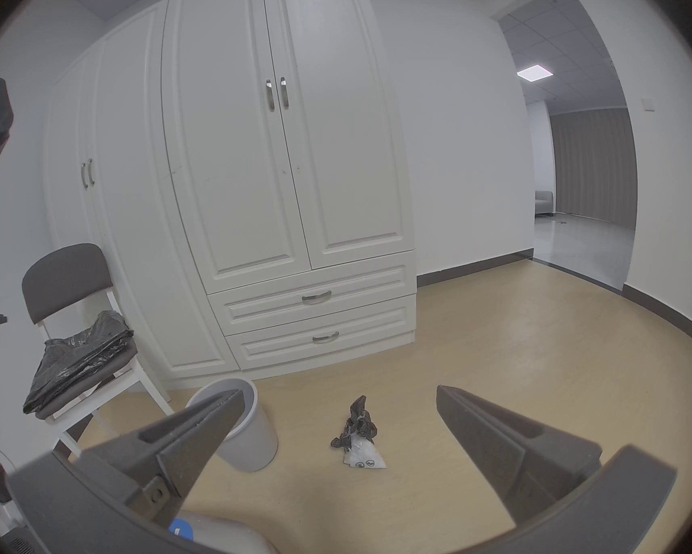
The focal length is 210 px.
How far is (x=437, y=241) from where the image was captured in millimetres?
1394

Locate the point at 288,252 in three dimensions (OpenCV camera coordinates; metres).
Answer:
(-0.192, -0.085, 0.689)

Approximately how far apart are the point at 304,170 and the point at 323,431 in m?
0.845

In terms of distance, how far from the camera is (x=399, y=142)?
64.5 centimetres

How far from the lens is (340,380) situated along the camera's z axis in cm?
79.0

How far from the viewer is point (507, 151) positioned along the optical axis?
4.266 feet

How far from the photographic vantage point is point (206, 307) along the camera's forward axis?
678mm

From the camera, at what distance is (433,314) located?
1143mm

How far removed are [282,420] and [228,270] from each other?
22.30 inches

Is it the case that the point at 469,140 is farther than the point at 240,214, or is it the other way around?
the point at 469,140

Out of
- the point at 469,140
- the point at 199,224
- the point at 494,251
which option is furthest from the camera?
the point at 494,251

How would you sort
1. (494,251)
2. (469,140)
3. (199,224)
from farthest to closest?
1. (494,251)
2. (469,140)
3. (199,224)

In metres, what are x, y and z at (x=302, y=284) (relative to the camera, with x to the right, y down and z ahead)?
(-0.155, 0.025, 0.732)

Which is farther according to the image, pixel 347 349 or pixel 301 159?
pixel 347 349

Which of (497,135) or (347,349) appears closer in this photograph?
(347,349)

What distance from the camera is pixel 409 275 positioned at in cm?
81.0

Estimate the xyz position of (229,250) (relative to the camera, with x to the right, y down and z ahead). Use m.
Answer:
(-0.390, -0.093, 0.641)

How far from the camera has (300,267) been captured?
71.3 centimetres

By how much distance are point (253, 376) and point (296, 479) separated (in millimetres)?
498

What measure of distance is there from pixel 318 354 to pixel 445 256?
1.143 m

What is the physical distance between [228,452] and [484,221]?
193.9cm

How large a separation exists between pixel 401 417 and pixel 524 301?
1.096 metres

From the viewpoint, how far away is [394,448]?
0.493 meters
